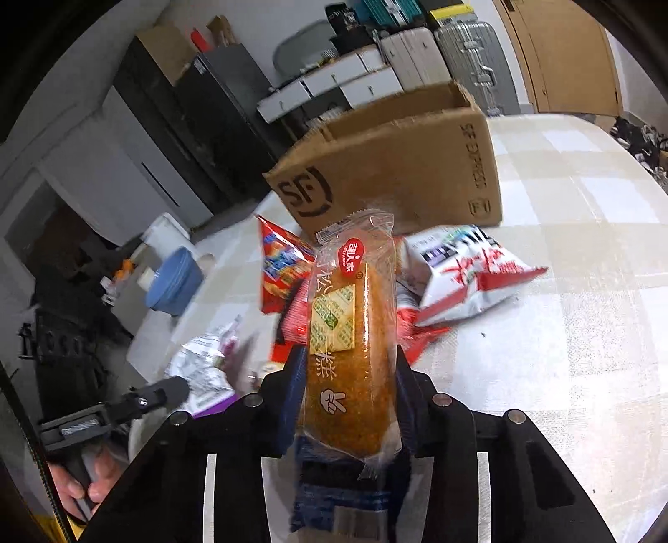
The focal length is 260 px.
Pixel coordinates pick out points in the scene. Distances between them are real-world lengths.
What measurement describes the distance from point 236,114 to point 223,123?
0.192 meters

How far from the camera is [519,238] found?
0.176 metres

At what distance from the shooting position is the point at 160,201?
2752mm

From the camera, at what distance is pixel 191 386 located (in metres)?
0.172

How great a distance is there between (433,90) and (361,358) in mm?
314

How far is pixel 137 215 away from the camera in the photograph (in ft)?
8.310

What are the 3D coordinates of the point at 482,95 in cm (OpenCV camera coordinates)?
(80.4, -113.5, 100.9)

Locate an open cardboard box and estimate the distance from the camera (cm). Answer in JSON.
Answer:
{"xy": [401, 167], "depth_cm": 18.1}

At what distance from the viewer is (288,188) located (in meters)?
0.232

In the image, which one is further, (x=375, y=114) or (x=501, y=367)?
(x=375, y=114)

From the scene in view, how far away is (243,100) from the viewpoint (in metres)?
1.543

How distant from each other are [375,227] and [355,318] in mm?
56

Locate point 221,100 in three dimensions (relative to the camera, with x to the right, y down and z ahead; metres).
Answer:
(-1.014, -1.551, 1.483)

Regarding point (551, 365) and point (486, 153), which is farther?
point (486, 153)

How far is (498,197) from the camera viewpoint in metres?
0.173

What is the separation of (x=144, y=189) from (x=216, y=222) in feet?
4.514

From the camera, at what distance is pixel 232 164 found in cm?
210.9
